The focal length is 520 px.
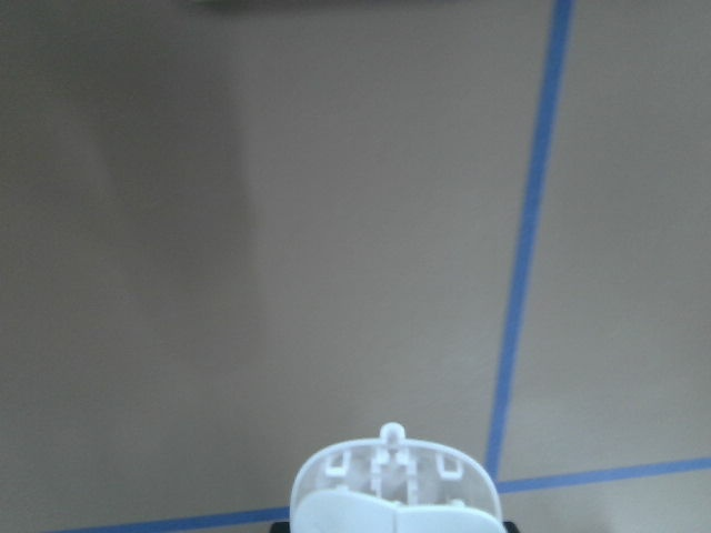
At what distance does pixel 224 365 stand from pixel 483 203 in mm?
167

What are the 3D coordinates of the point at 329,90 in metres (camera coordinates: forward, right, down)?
(0.239, -0.012, -0.083)

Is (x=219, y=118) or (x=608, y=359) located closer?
(x=219, y=118)

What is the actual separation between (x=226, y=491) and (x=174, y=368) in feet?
0.307

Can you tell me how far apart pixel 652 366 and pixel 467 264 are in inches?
5.94

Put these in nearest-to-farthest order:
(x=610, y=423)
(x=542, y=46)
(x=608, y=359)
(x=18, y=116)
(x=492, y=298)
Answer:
1. (x=18, y=116)
2. (x=542, y=46)
3. (x=492, y=298)
4. (x=608, y=359)
5. (x=610, y=423)

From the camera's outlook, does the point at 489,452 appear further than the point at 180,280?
Yes

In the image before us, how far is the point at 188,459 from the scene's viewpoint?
0.308 m

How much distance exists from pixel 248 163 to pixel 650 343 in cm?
26.6

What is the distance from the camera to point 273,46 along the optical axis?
229 mm

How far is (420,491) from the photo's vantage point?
0.134m

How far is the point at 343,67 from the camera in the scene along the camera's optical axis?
236 millimetres

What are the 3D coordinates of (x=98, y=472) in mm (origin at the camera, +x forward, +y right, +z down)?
(303, -152, 120)

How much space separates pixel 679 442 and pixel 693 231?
0.523 feet

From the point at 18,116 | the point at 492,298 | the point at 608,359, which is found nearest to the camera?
the point at 18,116

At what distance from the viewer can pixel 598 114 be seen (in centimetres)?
26.1

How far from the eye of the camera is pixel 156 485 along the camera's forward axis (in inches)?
12.31

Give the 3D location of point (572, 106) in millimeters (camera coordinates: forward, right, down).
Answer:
(258, 109, -81)

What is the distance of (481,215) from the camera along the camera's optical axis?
0.899 feet

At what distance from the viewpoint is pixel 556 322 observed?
1.004 feet

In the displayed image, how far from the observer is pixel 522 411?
329 millimetres

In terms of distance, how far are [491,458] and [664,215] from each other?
0.601 feet
